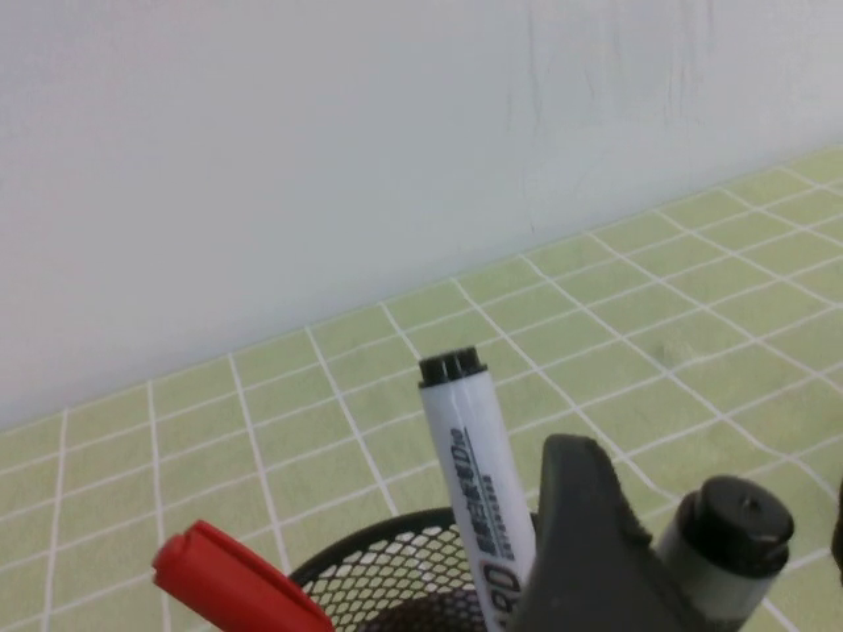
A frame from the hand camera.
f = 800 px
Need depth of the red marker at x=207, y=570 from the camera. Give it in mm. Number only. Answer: 152
